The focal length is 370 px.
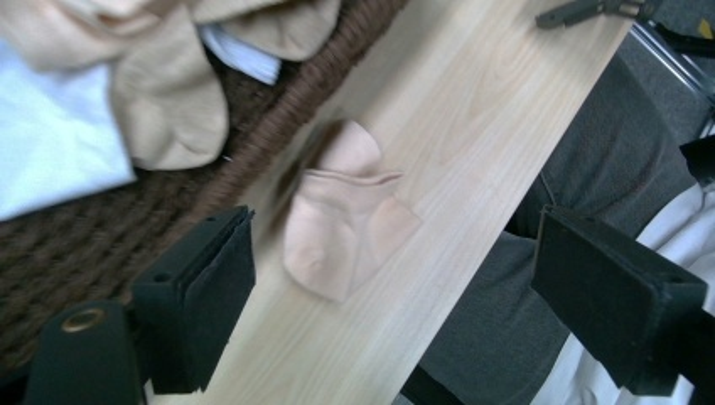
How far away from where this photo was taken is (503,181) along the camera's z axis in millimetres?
278

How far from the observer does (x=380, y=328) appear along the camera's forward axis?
0.832 feet

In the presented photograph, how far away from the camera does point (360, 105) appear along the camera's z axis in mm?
250

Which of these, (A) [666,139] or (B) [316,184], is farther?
(A) [666,139]

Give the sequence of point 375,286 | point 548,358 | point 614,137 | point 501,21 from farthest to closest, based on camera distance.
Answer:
point 614,137 > point 548,358 > point 501,21 > point 375,286

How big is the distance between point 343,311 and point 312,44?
0.564 ft

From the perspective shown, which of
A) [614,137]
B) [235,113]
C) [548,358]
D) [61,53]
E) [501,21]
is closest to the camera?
[61,53]

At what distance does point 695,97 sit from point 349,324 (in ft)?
5.20

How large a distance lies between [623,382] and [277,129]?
15.0 centimetres

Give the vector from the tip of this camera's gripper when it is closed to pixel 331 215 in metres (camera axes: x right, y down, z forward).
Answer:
(-0.027, 0.001, 0.130)

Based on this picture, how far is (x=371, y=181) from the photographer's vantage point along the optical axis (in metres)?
0.25

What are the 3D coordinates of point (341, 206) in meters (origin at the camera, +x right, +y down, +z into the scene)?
(-0.011, 0.003, 0.246)

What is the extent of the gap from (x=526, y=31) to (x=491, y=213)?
145 mm

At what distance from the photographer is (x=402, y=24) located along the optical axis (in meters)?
0.26

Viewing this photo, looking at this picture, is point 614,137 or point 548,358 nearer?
point 548,358

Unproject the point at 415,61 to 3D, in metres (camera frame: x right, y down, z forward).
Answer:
(0.041, -0.101, 0.260)

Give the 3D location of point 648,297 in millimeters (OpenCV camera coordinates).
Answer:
(50, 17, 63)

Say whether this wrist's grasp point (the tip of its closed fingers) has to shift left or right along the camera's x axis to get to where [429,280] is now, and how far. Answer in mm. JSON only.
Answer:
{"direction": "right", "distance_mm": 42}

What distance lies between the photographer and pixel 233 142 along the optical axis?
0.744ft

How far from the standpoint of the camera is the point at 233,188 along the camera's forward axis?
17.3 cm

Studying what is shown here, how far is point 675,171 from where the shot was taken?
1.325 feet

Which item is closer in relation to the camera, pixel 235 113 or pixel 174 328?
pixel 174 328

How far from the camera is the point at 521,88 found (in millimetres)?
282

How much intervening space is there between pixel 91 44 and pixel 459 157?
0.23 meters

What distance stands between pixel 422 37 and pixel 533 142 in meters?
0.12

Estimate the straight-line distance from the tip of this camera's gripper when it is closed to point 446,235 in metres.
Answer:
0.16

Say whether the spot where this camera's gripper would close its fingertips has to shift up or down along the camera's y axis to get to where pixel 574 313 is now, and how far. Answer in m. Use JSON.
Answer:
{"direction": "down", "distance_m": 0.018}
